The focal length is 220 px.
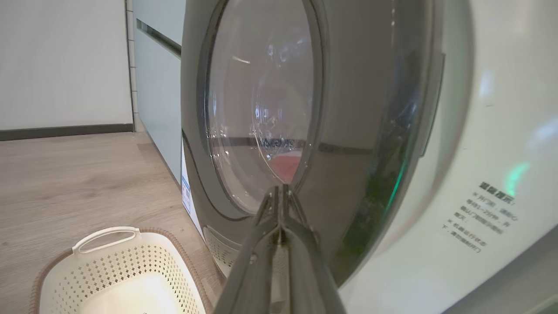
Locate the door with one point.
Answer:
(362,131)

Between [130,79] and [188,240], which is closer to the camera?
[188,240]

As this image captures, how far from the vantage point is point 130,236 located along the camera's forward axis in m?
0.460

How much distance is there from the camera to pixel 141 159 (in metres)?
0.939

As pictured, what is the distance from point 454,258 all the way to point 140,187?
3.026 ft

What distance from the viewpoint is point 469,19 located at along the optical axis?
5.43 inches

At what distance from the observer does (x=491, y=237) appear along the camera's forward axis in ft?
0.483

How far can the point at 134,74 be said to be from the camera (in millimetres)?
969

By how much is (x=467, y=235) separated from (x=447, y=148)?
6.8 centimetres

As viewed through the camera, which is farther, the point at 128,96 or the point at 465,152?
the point at 128,96

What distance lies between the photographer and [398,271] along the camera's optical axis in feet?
0.667

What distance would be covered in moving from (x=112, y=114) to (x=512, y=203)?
1350 millimetres

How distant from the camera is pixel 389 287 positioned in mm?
212

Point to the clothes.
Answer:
[287,168]

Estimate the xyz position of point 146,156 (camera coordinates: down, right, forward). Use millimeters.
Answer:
(-4, -608, 970)

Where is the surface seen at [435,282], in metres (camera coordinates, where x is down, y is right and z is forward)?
(0.110, 0.137, 0.180)

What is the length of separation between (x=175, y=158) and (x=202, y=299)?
0.440 metres

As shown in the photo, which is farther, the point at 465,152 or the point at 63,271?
the point at 63,271

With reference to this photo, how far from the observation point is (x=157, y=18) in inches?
24.00
